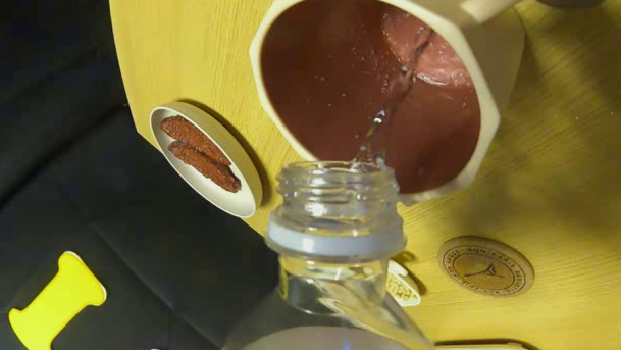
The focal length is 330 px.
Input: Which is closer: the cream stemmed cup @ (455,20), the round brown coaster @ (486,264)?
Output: The cream stemmed cup is closer.
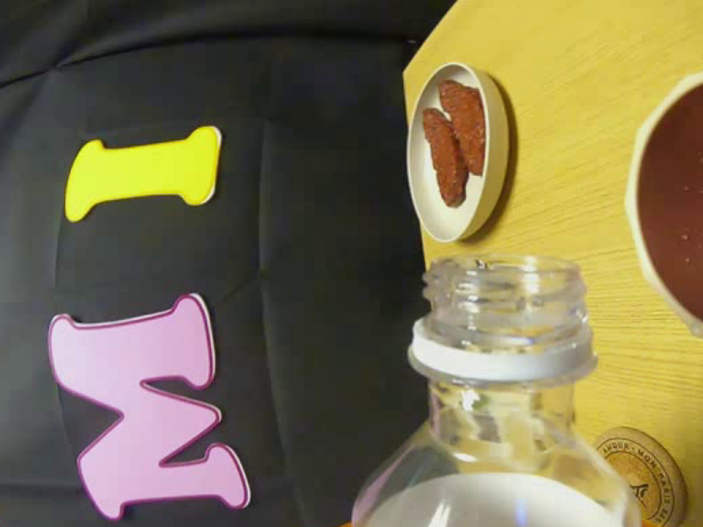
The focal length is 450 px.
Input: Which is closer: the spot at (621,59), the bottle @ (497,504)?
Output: The bottle @ (497,504) is closer.
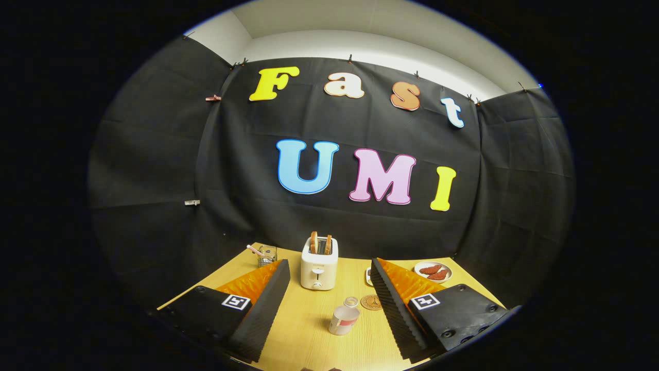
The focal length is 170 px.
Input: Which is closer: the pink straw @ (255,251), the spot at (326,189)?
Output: The pink straw @ (255,251) is closer.
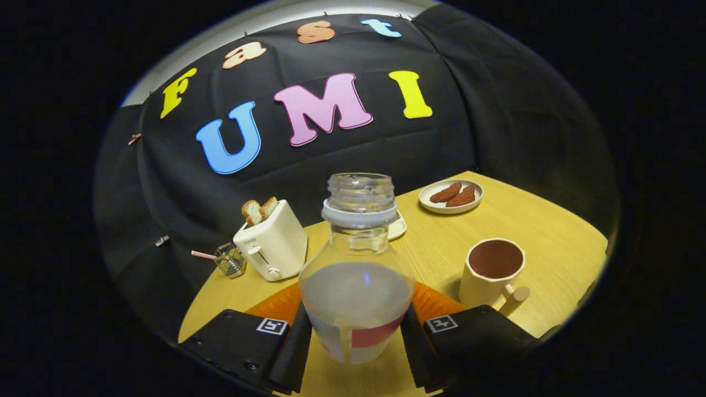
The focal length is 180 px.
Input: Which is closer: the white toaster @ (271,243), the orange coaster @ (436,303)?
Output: The orange coaster is closer.
